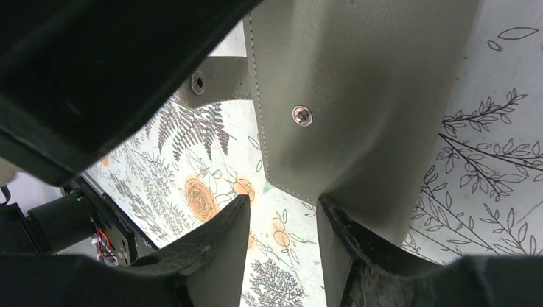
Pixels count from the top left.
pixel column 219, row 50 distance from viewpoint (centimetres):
18
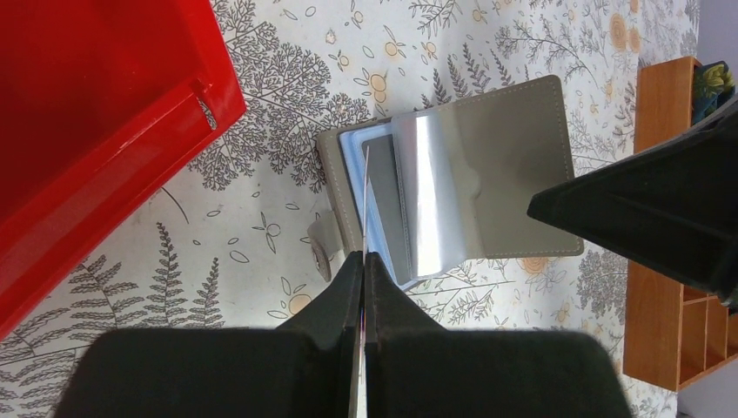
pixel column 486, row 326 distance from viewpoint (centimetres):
28
